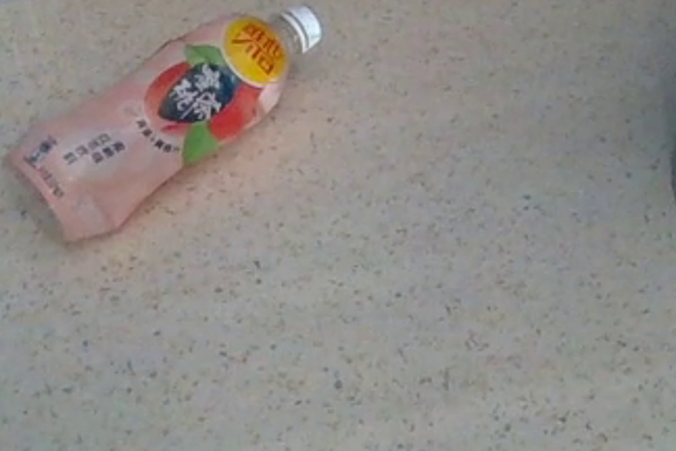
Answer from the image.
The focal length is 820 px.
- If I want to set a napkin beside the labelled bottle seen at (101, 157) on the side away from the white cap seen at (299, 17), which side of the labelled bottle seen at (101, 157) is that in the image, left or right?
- left
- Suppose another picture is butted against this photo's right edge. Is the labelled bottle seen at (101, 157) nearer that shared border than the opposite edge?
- no
